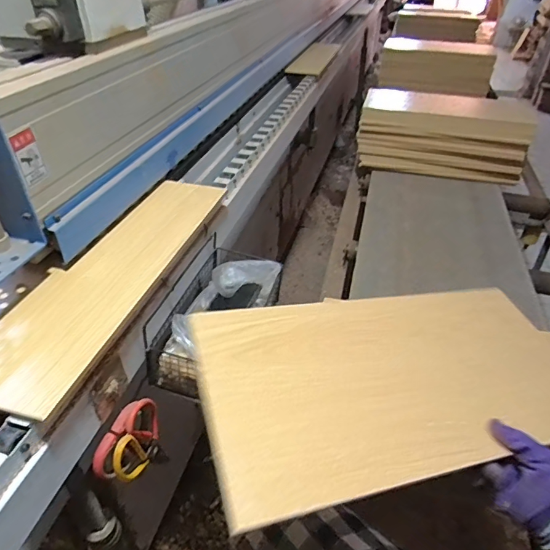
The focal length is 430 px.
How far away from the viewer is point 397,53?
236.2 centimetres

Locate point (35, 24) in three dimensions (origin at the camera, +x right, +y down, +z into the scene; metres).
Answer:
(-0.306, -0.320, 0.553)

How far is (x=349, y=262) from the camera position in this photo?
43.28 inches

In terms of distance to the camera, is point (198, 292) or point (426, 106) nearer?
point (198, 292)

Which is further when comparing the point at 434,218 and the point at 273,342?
the point at 434,218

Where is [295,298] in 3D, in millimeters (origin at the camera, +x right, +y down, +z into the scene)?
(98, 110, 2028)

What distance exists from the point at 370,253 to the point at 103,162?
0.623 m

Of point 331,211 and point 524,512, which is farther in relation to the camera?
point 331,211

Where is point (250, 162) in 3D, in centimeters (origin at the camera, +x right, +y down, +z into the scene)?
(-5.3, -25.0, 96.2)

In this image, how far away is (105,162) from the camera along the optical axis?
0.700 meters

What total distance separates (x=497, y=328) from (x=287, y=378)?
0.357 metres

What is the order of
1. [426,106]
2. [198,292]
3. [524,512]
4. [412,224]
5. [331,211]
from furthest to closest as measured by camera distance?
[331,211], [426,106], [412,224], [198,292], [524,512]

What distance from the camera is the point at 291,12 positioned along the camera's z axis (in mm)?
1521

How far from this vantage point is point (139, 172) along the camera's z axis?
722 millimetres

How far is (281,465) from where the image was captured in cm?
39.6

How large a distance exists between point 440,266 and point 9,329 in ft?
2.930

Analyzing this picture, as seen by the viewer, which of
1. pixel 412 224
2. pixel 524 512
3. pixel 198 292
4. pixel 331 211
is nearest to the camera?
pixel 524 512

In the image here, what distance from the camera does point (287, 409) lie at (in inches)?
17.49

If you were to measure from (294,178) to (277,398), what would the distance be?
1582 mm

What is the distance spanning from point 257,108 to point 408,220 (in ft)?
1.832

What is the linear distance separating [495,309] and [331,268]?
523 millimetres

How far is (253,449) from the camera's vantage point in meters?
0.400

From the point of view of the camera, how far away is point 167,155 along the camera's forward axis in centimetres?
80.9
